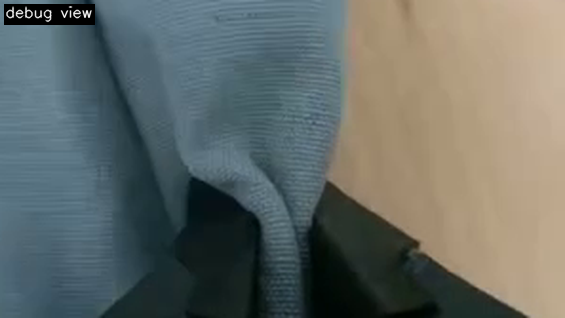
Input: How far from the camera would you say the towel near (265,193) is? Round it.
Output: 9 cm
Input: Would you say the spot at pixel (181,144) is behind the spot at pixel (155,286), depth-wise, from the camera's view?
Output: Yes
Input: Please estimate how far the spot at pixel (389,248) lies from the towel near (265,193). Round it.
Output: 2 cm
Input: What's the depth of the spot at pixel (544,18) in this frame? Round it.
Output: 13 cm
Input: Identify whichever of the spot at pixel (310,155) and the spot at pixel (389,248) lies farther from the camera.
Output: The spot at pixel (310,155)
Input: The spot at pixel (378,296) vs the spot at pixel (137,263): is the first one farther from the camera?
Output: No
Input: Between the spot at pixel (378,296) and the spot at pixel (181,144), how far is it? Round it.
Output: 5 cm
